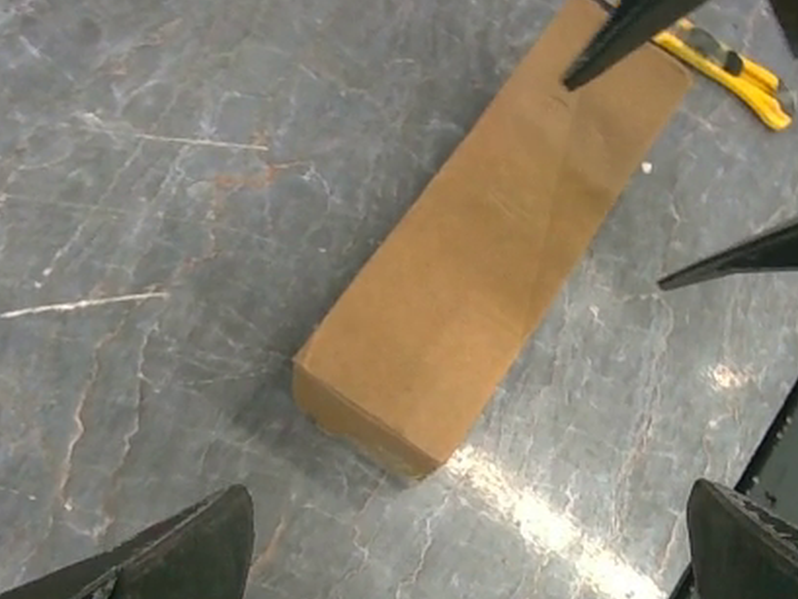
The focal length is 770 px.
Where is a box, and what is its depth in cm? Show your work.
Location: (400, 367)
Opposite edges: (426, 189), (558, 289)
Apparent span = sqrt((558 - 426)^2 + (289 - 189)^2) = 166 px
Physical span: about 6.9 cm
Depth = focal length * physical span / apparent span = 770 * 6.9 / 166 = 32.0 cm
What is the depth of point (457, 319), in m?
0.309
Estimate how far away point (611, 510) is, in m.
0.403
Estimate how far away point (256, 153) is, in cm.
37.4
